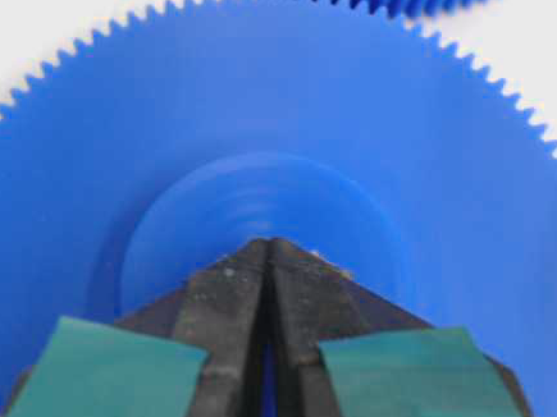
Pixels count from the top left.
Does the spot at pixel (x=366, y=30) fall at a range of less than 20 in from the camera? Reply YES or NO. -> YES
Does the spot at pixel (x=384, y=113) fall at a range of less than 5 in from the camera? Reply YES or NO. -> NO
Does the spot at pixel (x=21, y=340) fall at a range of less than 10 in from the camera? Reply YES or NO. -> YES
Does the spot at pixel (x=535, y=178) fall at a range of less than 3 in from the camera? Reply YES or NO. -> NO
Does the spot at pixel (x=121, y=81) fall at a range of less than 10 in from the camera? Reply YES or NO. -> YES
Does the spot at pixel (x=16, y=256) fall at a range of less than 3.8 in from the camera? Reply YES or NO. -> NO
